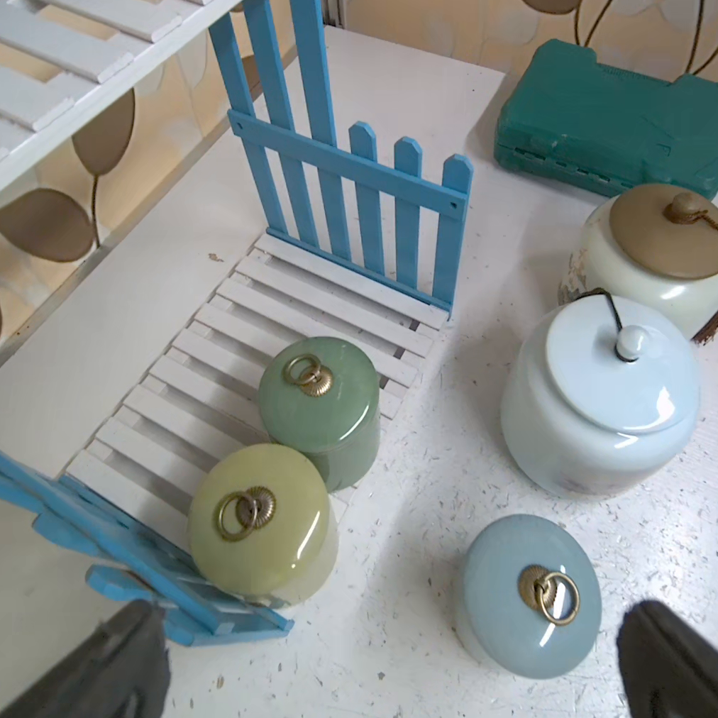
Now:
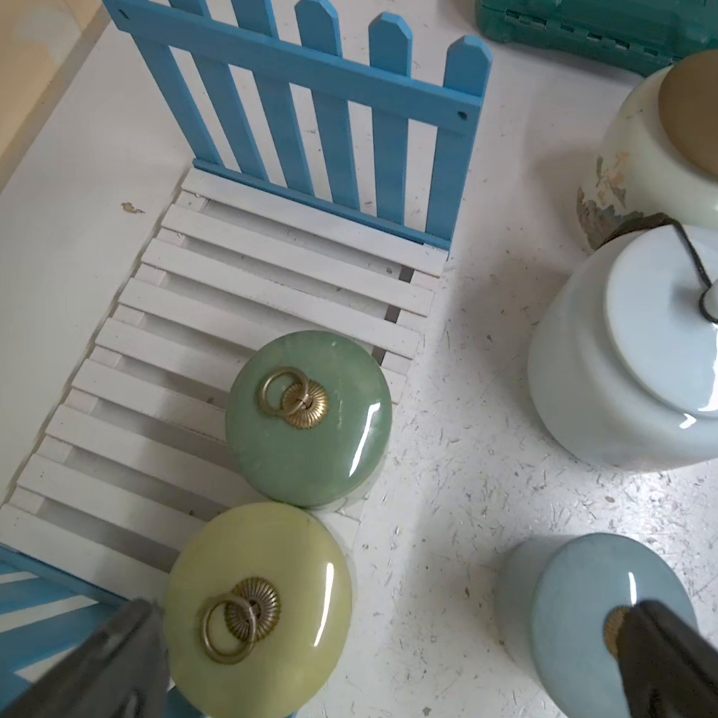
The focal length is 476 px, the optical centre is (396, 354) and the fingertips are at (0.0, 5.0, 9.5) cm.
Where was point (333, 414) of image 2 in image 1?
[335, 389]
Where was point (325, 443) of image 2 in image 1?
[326, 409]
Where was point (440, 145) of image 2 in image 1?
[440, 227]
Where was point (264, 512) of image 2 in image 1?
[275, 449]
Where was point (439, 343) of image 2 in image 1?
[433, 382]
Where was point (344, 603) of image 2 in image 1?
[324, 535]
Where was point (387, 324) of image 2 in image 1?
[392, 359]
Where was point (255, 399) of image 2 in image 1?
[282, 372]
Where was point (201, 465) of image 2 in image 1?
[232, 443]
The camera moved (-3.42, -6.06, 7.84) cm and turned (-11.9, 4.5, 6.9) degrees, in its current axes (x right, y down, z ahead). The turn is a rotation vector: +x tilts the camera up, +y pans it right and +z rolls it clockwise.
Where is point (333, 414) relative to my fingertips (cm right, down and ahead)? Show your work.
In image 1: (335, 389)
Lens distortion: small
Corrected for the turn = (335, 389) rotated by (11.9, -4.5, -6.9) degrees = (295, 299)
Parallax in y = 299 - 414 = -115 px
Pixels from centre = 299 - 354 = -55 px
Depth = (focal length * move down - pixels from centre * move ahead) / parallax = (476 * (-6.06) - (-55) * 7.84) / (-115) = (-2884.56 - (-431.2)) / (-115) = -2453.36 / (-115) = 21.3 cm
Right of the camera ≈ -2.8 cm
Down from the camera ≈ 2.5 cm
From the fingertips = (right, down, depth) - fingertips = (-2.8, 2.5, 21.3) - (0.0, 5.0, 9.5) = (-2.8, -2.5, 11.8) cm
Is that point where the fingertips would close? no
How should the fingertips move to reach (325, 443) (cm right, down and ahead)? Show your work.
In image 1: (326, 409)
Lens distortion: small
Corrected for the turn = (326, 409) rotated by (11.9, -4.5, -6.9) degrees = (289, 320)
Parallax in y = 320 - 443 = -123 px
Pixels from centre = 320 - 354 = -34 px
Depth = (focal length * move down - pixels from centre * move ahead) / parallax = (476 * (-6.06) - (-34) * 7.84) / (-123) = (-2884.56 - (-266.56)) / (-123) = -2618 / (-123) = 21.3 cm
Right of the camera ≈ -3.2 cm
Down from the camera ≈ 3.7 cm
From the fingertips = (right, down, depth) - fingertips = (-3.2, 3.7, 21.3) - (0.0, 5.0, 9.5) = (-3.2, -1.3, 11.8) cm
Is that point where the fingertips would close? no
